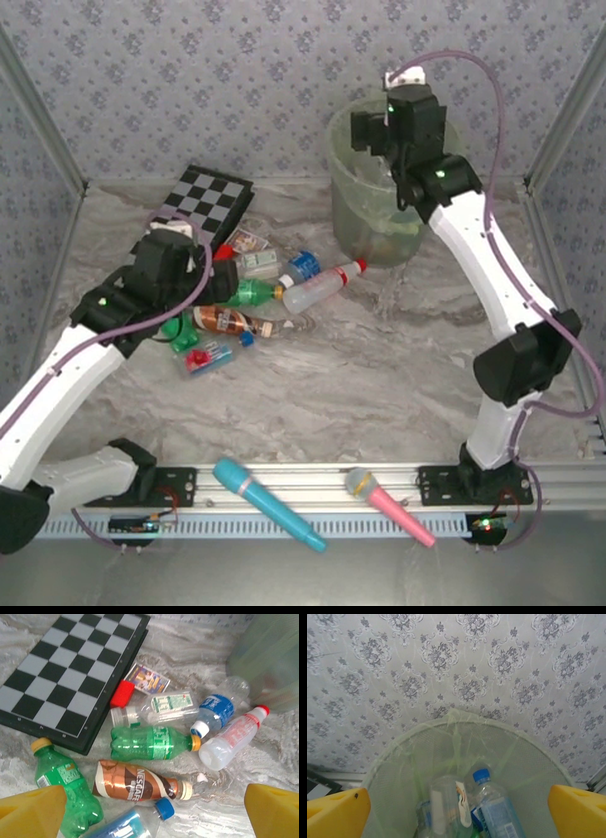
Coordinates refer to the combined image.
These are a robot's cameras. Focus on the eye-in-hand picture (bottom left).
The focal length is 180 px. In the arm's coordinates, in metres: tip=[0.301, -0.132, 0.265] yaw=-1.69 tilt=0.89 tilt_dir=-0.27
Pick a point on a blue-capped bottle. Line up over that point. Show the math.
Blue-capped bottle: pixel (161, 809)
Spot straight below the gripper: (128, 805)
Error right in the picture ~ 0.049 m
Error up in the picture ~ -0.006 m
Picture right, in the arm's axes = (cos(yaw), sin(yaw)) = (cos(-1.69), sin(-1.69)) = (-0.119, -0.993)
Picture up, in the arm's axes = (-sin(yaw), cos(yaw)) = (0.993, -0.119)
Move = error right * picture right + error up * picture up = 0.049 * (-0.119, -0.993) + (-0.006) * (0.993, -0.119) = (-0.012, -0.048) m
Goal = tip + move = (0.301, -0.132) + (-0.012, -0.048) = (0.289, -0.180) m
Length of the move = sqrt((-0.012)**2 + (-0.048)**2) = 0.049 m
Lined up to begin with (within 0.02 m)? 0.049 >= 0.02, so no
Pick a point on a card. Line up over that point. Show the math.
Card: pixel (147, 679)
Spot straight below the gripper: (128, 805)
Error right in the picture ~ 0.026 m
Error up in the picture ~ 0.251 m
Picture right, in the arm's axes = (cos(yaw), sin(yaw)) = (cos(-1.69), sin(-1.69)) = (-0.119, -0.993)
Picture up, in the arm's axes = (-sin(yaw), cos(yaw)) = (0.993, -0.119)
Move = error right * picture right + error up * picture up = 0.026 * (-0.119, -0.993) + 0.251 * (0.993, -0.119) = (0.246, -0.056) m
Goal = tip + move = (0.301, -0.132) + (0.246, -0.056) = (0.547, -0.188) m
Length of the move = sqrt(0.246**2 + (-0.056)**2) = 0.252 m
Lined up to begin with (within 0.02 m)? 0.252 >= 0.02, so no
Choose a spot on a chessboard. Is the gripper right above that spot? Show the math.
Chessboard: pixel (70, 670)
Spot straight below the gripper: (128, 805)
Error right in the picture ~ -0.126 m
Error up in the picture ~ 0.238 m
Picture right, in the arm's axes = (cos(yaw), sin(yaw)) = (cos(-1.69), sin(-1.69)) = (-0.119, -0.993)
Picture up, in the arm's axes = (-sin(yaw), cos(yaw)) = (0.993, -0.119)
Move = error right * picture right + error up * picture up = -0.126 * (-0.119, -0.993) + 0.238 * (0.993, -0.119) = (0.251, 0.097) m
Goal = tip + move = (0.301, -0.132) + (0.251, 0.097) = (0.552, -0.035) m
Length of the move = sqrt(0.251**2 + 0.097**2) = 0.269 m
Lined up (within 0.02 m)? 0.269 >= 0.02, so no
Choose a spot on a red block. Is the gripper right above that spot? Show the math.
Red block: pixel (123, 693)
Spot straight below the gripper: (128, 805)
Error right in the picture ~ -0.022 m
Error up in the picture ~ 0.203 m
Picture right, in the arm's axes = (cos(yaw), sin(yaw)) = (cos(-1.69), sin(-1.69)) = (-0.119, -0.993)
Picture up, in the arm's axes = (-sin(yaw), cos(yaw)) = (0.993, -0.119)
Move = error right * picture right + error up * picture up = -0.022 * (-0.119, -0.993) + 0.203 * (0.993, -0.119) = (0.204, -0.002) m
Goal = tip + move = (0.301, -0.132) + (0.204, -0.002) = (0.505, -0.134) m
Length of the move = sqrt(0.204**2 + (-0.002)**2) = 0.204 m
Lined up (within 0.02 m)? 0.204 >= 0.02, so no
